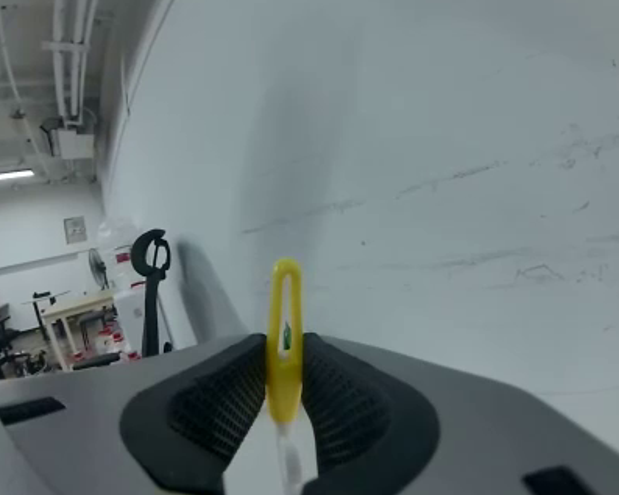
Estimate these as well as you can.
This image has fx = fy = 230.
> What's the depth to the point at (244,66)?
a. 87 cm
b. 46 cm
b. 46 cm
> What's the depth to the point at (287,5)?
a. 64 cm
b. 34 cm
b. 34 cm
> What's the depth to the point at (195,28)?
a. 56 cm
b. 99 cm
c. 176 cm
a. 56 cm
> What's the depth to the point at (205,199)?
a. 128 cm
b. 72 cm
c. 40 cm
b. 72 cm
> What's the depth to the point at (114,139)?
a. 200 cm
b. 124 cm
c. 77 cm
a. 200 cm
